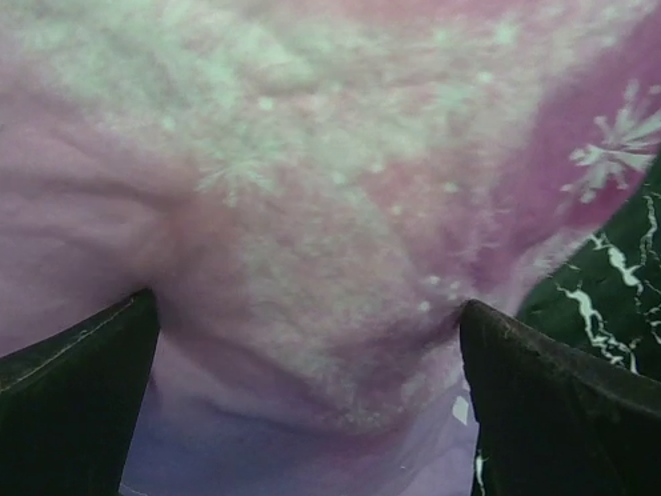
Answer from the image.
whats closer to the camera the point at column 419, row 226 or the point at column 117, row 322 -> the point at column 117, row 322
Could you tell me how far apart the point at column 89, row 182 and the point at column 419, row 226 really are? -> approximately 3.4 inches
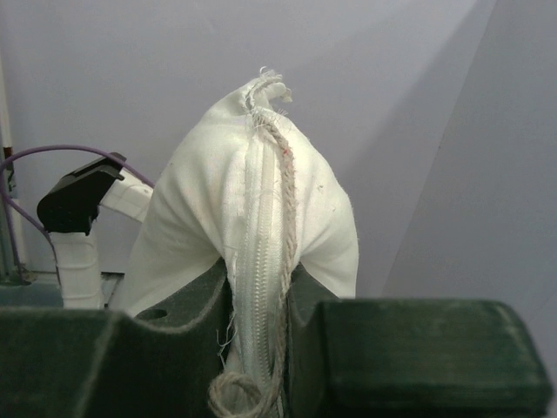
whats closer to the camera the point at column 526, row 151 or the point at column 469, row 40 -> the point at column 526, row 151
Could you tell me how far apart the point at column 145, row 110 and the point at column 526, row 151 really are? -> approximately 31.6 inches
